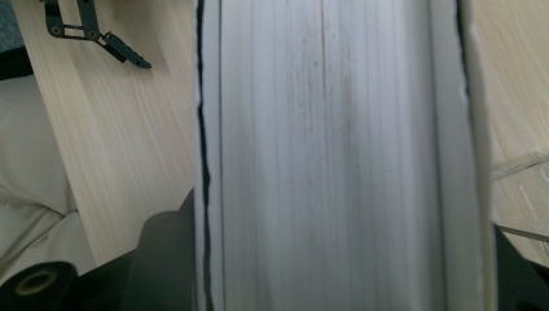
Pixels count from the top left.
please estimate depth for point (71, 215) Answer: 35.2 centimetres
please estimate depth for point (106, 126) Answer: 25.3 centimetres
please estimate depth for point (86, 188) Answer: 24.8 centimetres
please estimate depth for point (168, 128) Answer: 25.3 centimetres
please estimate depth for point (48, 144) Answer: 32.2 centimetres
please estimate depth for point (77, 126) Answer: 25.3 centimetres
